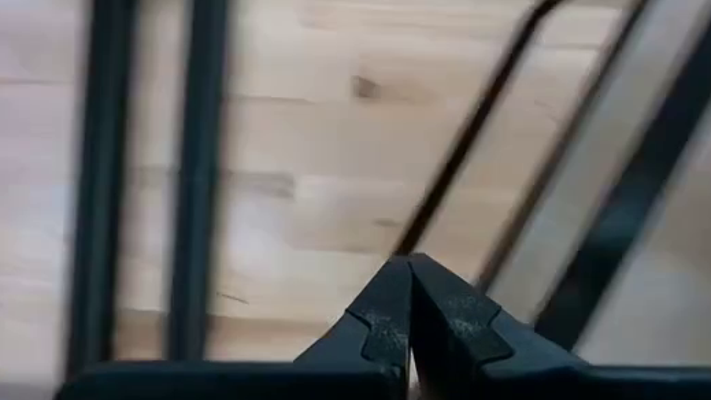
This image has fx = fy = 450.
Has the thin black leg bar located at [470, 136] got more than 700 millimeters of space between it and the camera?
Nope
What's the z-distance of the spot at pixel [266, 292] from the camera?
Roughly 270 millimeters
Depth estimate for the spot at pixel [22, 91], please.
Roughly 266 millimeters
